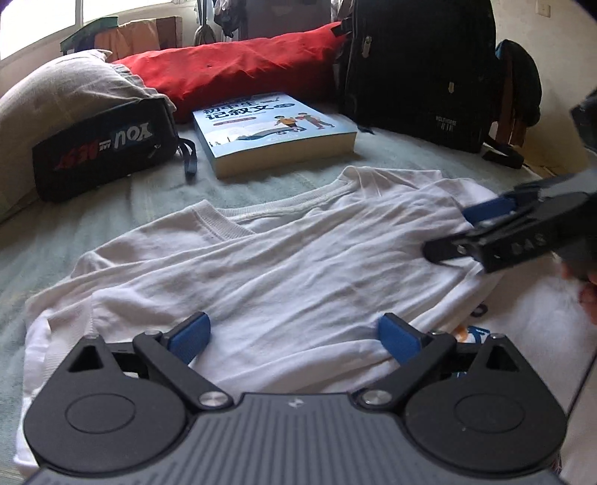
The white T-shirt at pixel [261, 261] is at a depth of 18.1 cm.
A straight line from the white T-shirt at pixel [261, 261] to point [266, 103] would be 37.6 cm long.
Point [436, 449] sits 4.0 cm from the camera.
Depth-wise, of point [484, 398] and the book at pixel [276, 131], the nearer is point [484, 398].
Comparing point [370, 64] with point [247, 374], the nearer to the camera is point [247, 374].
